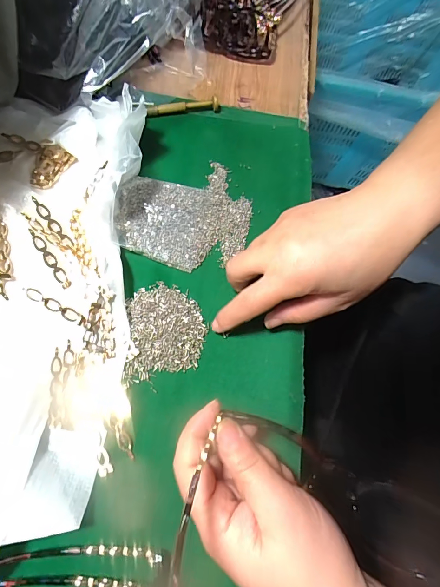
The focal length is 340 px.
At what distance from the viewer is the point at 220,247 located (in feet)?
1.01

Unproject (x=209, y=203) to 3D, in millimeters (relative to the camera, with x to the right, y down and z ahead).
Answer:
(-12, -84, 316)

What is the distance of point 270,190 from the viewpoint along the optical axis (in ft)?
1.11

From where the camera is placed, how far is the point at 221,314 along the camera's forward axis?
0.855 feet

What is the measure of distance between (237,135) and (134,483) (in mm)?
332

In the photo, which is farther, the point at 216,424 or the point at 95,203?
the point at 95,203

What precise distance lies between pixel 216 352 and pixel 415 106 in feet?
2.40

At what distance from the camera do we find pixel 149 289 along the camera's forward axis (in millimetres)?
284

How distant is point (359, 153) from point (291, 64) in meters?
0.54

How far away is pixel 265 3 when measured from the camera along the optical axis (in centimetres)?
41.1

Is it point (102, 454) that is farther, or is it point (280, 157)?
point (280, 157)

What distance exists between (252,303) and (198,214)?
0.11 meters

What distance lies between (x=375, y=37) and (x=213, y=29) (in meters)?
0.89

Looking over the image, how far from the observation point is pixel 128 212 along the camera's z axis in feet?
0.96

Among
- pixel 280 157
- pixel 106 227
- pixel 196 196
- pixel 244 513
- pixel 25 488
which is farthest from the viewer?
pixel 280 157

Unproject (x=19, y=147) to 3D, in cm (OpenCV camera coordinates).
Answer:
(-17.6, -12.8, 26.9)

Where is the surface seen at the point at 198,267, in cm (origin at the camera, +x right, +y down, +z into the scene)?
(-2.2, -2.3, 29.9)

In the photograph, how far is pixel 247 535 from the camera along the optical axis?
17.9cm

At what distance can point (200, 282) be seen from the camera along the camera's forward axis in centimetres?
29.5

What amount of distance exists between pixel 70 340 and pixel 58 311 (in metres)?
0.03

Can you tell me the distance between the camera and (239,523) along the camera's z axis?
18.3 centimetres

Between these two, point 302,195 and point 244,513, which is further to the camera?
point 302,195

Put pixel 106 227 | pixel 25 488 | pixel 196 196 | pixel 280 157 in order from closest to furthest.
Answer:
1. pixel 25 488
2. pixel 106 227
3. pixel 196 196
4. pixel 280 157
